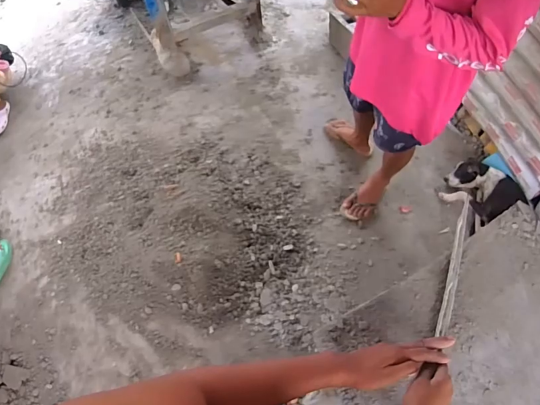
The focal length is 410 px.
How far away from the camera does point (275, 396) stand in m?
0.46

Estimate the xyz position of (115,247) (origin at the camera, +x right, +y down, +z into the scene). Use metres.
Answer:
(-0.583, 0.172, 1.465)

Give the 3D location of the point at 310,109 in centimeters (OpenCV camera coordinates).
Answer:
(19.2, -41.7, 181.8)

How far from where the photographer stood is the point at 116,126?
69.65 inches

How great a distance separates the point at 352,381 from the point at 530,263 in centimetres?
44.0

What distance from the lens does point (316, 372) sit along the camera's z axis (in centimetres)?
48.3

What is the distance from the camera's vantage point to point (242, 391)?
44.3 centimetres

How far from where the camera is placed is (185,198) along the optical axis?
152.8 centimetres

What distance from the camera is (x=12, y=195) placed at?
1614mm

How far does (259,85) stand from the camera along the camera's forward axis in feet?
6.06

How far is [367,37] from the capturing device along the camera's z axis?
2.836 feet

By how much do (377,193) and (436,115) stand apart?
68.6cm

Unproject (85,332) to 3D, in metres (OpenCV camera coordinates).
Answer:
(-0.662, 0.482, 1.337)

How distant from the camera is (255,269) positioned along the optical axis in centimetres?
146.3

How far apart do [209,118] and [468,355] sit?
1.47 metres
